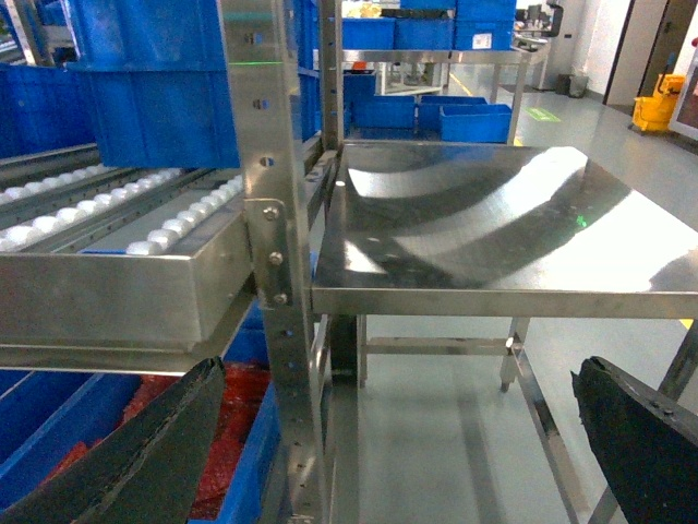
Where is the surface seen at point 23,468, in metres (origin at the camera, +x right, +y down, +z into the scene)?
(-0.487, 0.289, 0.640)

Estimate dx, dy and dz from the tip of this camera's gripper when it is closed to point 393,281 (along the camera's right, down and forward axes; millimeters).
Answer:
(35, -11, 423)

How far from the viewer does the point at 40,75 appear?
0.817m

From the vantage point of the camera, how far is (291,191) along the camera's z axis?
40.2cm

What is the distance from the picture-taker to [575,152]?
0.976 m

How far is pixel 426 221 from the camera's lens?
2.223 feet

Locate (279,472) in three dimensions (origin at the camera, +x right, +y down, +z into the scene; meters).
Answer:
(-0.129, 0.339, 0.737)

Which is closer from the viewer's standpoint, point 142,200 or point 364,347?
point 142,200

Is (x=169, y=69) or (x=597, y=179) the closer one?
(x=169, y=69)

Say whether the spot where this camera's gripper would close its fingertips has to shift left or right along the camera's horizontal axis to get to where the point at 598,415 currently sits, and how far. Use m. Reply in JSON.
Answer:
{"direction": "right", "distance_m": 0.041}

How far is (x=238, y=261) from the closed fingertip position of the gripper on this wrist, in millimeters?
320

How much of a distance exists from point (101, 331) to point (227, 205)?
0.535 feet

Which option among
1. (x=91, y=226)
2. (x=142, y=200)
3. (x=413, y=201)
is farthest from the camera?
(x=413, y=201)

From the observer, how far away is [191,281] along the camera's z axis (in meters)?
0.302

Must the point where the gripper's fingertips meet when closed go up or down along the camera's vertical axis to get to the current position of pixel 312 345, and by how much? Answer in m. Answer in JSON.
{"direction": "down", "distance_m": 0.064}

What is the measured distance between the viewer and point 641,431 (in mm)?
79

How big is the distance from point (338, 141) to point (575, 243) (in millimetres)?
592

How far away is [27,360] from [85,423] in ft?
1.721

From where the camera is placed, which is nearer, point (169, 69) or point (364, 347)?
point (169, 69)

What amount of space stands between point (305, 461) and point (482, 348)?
82.9 cm

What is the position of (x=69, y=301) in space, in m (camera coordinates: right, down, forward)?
(-0.204, 0.022, 0.310)

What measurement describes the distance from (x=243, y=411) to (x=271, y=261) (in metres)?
0.536

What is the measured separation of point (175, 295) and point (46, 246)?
0.802 feet

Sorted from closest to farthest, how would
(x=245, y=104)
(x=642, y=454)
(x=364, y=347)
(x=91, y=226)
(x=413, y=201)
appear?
(x=642, y=454) → (x=245, y=104) → (x=91, y=226) → (x=413, y=201) → (x=364, y=347)

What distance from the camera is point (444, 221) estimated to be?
677mm

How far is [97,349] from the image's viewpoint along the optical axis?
335mm

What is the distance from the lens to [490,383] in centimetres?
144.4
